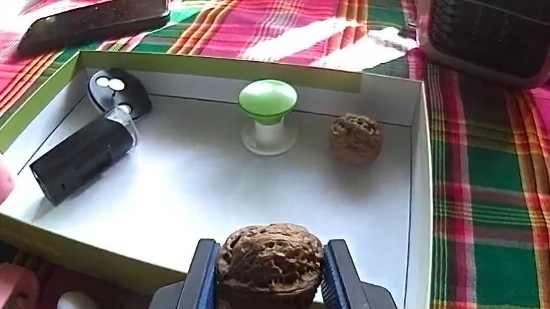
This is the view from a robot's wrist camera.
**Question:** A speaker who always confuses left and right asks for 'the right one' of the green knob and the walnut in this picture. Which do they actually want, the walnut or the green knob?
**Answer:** The green knob

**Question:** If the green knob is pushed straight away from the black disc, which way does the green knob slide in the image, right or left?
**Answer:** Right

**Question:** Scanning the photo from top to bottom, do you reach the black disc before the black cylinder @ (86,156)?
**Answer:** Yes

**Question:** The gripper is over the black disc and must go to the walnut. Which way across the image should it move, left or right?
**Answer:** Right

